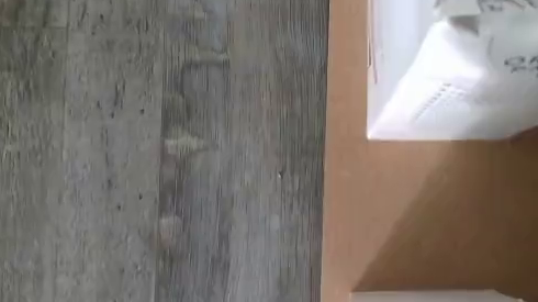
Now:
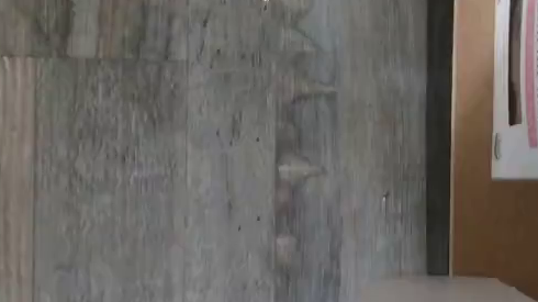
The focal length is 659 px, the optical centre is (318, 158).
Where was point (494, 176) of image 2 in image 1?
[369, 136]
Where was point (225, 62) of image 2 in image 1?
[109, 28]
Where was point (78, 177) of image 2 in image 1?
out of view
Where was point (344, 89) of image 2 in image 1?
[237, 57]
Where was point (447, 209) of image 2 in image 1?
hidden
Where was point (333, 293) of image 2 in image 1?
[221, 280]
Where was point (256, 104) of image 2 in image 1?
[141, 74]
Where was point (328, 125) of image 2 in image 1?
[220, 96]
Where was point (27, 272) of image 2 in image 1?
out of view
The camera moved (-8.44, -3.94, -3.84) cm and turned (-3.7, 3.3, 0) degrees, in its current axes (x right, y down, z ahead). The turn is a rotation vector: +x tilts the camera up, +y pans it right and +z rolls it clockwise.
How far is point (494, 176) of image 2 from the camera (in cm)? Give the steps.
Same point in image 1: (369, 136)
Lens distortion: small
Without the rotation = (369, 136) rotated by (3.7, -3.3, 0) degrees = (331, 93)
Parallax in x = 331 − 494 = -163 px
Pixels from centre = 331 − 318 = 13 px
Depth = (focal length × move right − pixels from centre × move ahead) ÷ parallax = (659 × (-8.44) − 13 × (-3.84)) ÷ (-163) = (-5561.96 − (-49.92)) ÷ (-163) = -5512.04 ÷ (-163) = 33.8 cm
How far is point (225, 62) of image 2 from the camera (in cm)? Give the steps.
Same point in image 1: (109, 28)
Lens distortion: small
Without the rotation = (109, 28) rotated by (3.7, -3.3, 0) degrees = (63, -20)
Parallax in x = 63 − 225 = -162 px
Pixels from centre = 63 − 318 = -255 px
Depth = (focal length × move right − pixels from centre × move ahead) ÷ parallax = (659 × (-8.44) − (-255) × (-3.84)) ÷ (-162) = (-5561.96 − 979.2) ÷ (-162) = -6541.16 ÷ (-162) = 40.4 cm
